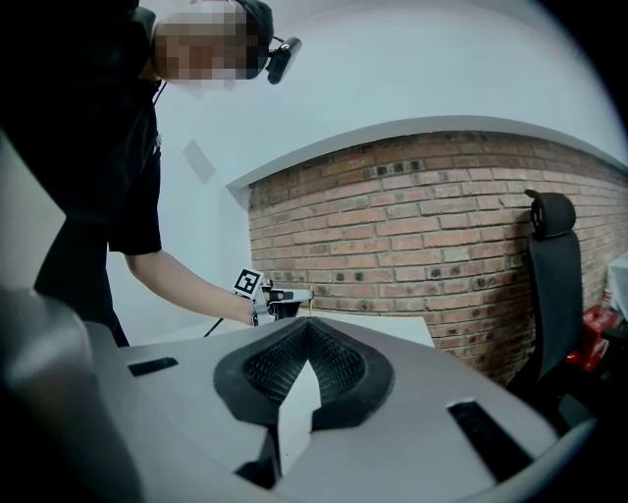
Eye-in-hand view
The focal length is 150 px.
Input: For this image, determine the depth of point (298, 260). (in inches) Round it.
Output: 27 in
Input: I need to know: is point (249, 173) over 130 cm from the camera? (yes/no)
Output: no
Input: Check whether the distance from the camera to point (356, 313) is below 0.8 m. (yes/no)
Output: yes
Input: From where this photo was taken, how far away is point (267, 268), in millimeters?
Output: 765 mm
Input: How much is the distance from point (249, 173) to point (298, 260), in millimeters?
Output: 493 mm
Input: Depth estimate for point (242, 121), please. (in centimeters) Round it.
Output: 66 cm
